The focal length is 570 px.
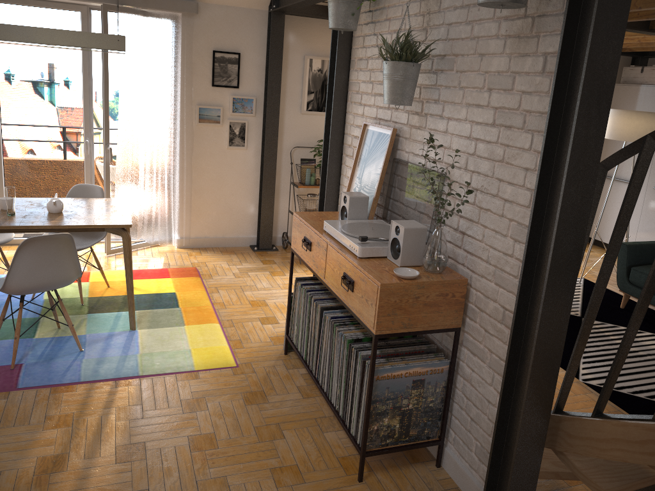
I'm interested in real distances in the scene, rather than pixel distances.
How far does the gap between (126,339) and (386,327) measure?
2052 millimetres

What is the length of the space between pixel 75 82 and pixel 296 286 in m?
3.27

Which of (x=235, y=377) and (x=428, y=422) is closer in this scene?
(x=428, y=422)

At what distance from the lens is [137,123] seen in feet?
17.1

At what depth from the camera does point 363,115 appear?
3.61 metres

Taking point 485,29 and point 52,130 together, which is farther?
point 52,130

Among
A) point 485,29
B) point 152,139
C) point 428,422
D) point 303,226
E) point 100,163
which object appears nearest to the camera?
point 485,29

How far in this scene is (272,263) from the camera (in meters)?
5.50

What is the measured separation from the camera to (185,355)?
3555 mm

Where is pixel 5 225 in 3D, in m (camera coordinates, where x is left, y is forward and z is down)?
(1.96, 3.44, 0.02)

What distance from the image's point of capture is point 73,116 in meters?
5.35

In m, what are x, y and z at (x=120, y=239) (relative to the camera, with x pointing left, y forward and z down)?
(1.98, 5.44, 0.17)

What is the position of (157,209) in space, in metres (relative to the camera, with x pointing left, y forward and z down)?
(1.67, 5.57, -0.12)

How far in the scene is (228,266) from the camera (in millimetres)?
5305

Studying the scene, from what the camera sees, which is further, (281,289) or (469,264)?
(281,289)

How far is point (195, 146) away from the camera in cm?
555

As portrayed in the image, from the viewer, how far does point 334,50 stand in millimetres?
3877

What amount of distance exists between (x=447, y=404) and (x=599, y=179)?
1.22m

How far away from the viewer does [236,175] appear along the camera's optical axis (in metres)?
5.77

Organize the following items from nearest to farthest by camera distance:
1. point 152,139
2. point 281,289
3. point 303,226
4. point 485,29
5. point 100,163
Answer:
1. point 485,29
2. point 303,226
3. point 281,289
4. point 152,139
5. point 100,163

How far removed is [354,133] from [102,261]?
2825 millimetres

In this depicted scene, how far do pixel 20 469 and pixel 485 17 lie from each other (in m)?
2.81

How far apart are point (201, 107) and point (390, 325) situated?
3.72 metres
